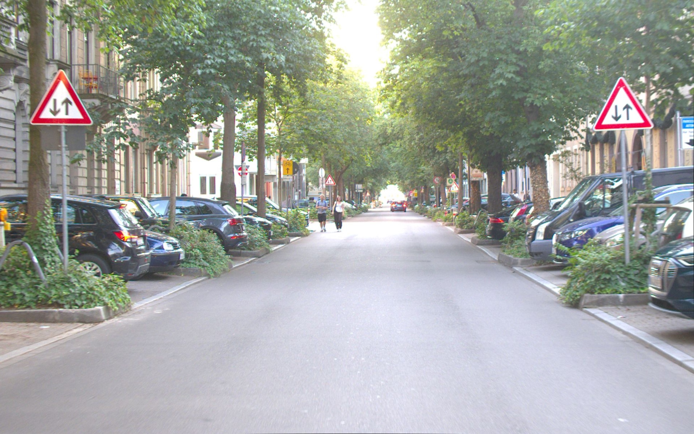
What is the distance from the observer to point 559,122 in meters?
29.8

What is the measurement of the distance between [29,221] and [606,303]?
943 cm

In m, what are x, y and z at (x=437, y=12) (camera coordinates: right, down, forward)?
(2.44, -5.25, 32.68)

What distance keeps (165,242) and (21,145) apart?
11.5 m

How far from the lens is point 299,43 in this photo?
1027 inches

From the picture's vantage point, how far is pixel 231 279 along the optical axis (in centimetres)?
2547

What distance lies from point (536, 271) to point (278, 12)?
7.76 metres

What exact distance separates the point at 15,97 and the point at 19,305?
57.9 ft

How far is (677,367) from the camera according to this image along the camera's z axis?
1180 centimetres

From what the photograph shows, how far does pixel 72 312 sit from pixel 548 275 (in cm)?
1183

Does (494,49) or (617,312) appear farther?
(494,49)

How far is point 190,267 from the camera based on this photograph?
2548 centimetres

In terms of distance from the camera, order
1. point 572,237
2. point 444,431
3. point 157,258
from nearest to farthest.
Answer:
point 444,431 < point 157,258 < point 572,237

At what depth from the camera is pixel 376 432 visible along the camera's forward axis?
826 centimetres

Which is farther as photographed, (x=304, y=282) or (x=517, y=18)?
(x=517, y=18)

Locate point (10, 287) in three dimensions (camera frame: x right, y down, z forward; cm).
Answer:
(-450, 100, 1668)

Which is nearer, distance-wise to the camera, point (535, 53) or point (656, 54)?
point (656, 54)

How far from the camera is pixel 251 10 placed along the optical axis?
2602cm

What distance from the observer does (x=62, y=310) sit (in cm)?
1624

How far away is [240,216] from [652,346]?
2032 centimetres

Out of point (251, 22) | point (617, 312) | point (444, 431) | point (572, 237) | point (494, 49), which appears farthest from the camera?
point (494, 49)

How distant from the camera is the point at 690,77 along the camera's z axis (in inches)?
735

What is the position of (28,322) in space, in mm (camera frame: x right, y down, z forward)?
(-4116, 1417, 16114)
